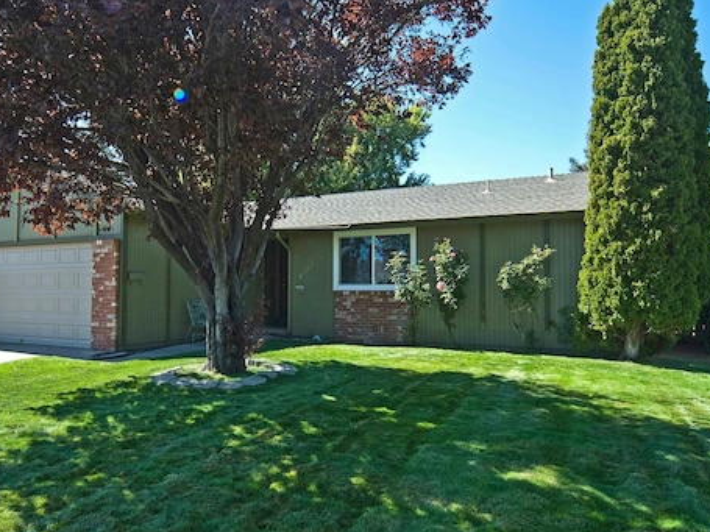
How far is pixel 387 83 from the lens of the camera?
7.61m

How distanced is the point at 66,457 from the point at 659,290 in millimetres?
8153

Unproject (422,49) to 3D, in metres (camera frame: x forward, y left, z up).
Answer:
(7.58, -0.89, 2.94)

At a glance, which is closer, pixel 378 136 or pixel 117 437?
pixel 117 437

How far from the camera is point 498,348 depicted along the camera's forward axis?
10755 millimetres

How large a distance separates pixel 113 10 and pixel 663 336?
8.89 meters

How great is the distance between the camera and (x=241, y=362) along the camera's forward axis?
7147mm

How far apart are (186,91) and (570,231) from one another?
764 centimetres

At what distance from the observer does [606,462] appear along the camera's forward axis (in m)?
4.13

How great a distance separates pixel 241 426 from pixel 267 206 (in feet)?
10.7

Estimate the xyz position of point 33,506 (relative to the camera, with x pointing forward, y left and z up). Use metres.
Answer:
(3.10, 1.91, -1.43)

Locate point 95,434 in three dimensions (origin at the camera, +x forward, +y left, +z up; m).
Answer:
(4.54, 2.23, -1.45)

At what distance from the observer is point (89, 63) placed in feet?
15.9

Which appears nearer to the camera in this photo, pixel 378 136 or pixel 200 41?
pixel 200 41

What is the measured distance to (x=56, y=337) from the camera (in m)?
11.2

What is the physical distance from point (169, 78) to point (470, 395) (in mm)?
4680

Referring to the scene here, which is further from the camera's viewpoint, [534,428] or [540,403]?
[540,403]

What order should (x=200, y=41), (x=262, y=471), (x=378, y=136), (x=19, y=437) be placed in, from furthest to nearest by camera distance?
(x=378, y=136), (x=200, y=41), (x=19, y=437), (x=262, y=471)

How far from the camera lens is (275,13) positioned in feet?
14.6

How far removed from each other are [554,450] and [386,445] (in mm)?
1285

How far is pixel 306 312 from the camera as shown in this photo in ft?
41.4

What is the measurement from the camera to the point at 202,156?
6.64m

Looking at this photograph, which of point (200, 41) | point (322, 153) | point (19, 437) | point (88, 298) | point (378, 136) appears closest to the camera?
point (19, 437)
